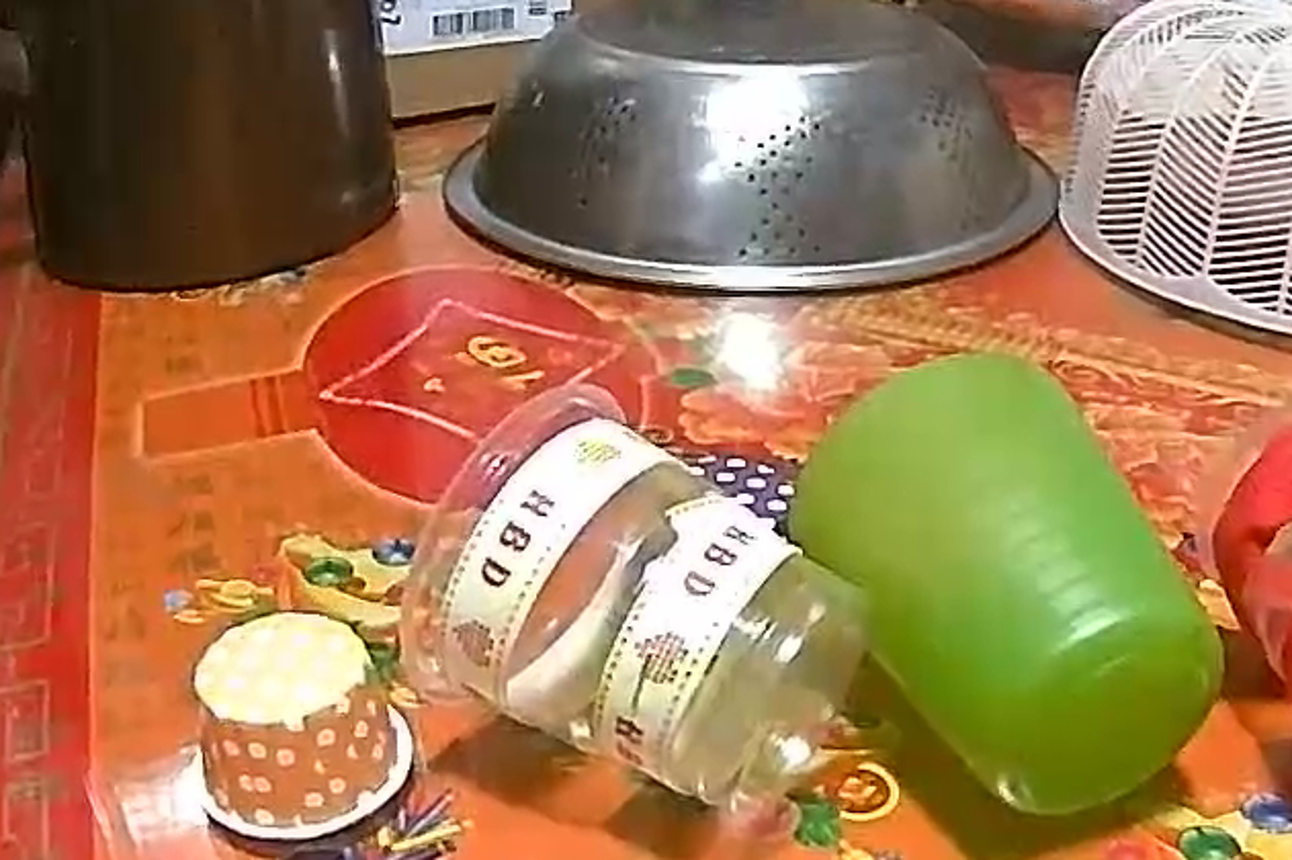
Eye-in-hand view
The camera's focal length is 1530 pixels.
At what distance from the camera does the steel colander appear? 546 mm.
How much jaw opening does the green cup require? 61 mm.
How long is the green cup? 100 mm.
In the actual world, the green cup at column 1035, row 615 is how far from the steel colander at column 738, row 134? 311 mm.
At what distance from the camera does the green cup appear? 288 mm.
